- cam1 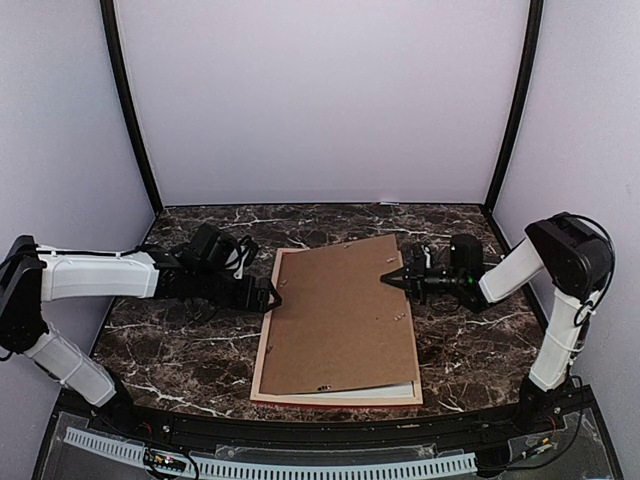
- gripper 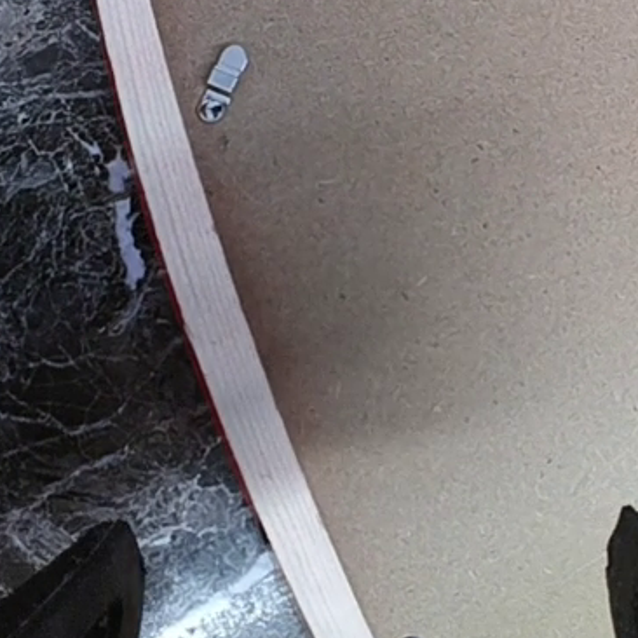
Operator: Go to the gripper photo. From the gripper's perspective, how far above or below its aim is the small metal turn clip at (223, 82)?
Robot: Up: 6.4cm.
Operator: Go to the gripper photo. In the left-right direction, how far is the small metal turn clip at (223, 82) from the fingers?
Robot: Left: 3.8cm.
